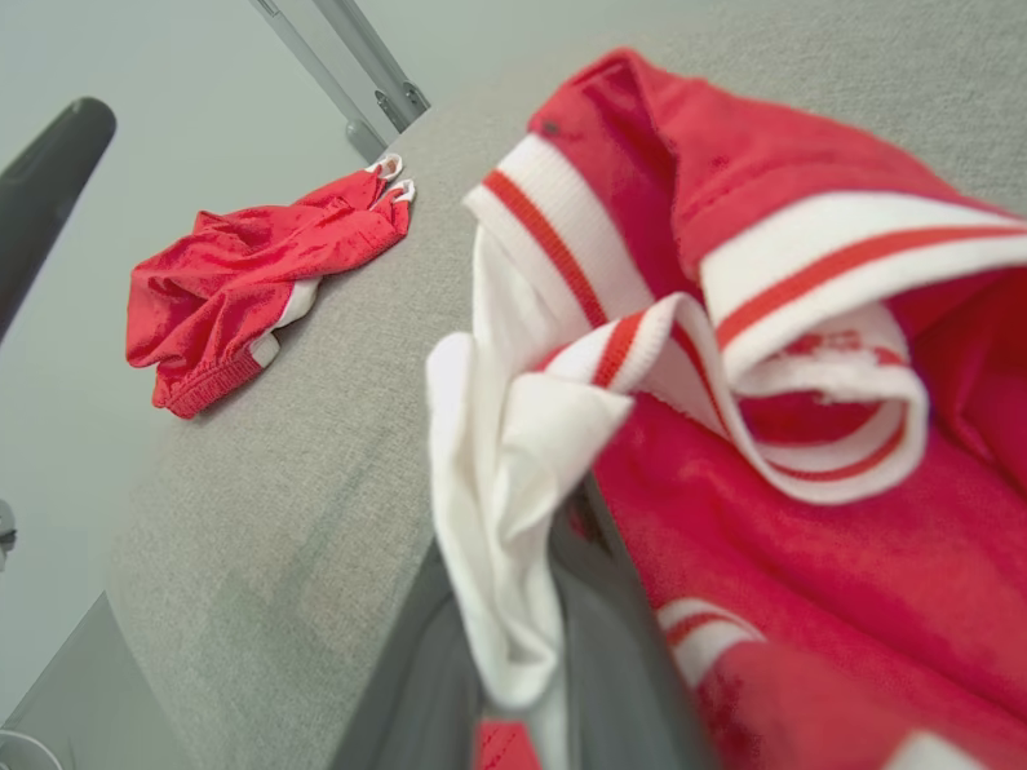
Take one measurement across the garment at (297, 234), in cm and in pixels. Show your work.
Real span: about 23.2 cm
Edge pixels: (140, 366), (393, 155)
Span in the image = sqrt((393 - 140)^2 + (366 - 155)^2) = 329 px
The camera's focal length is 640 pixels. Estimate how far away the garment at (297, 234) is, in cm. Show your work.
Distance from the camera = focal length * real span / span in the image = 640 * 23.2 / 329 = 45.1 cm
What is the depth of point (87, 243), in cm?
82.2
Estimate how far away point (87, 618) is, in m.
0.878
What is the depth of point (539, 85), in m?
0.436
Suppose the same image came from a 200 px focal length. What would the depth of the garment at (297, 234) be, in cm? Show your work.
Distance from the camera = focal length * real span / span in the image = 200 * 23.2 / 329 = 14.1 cm
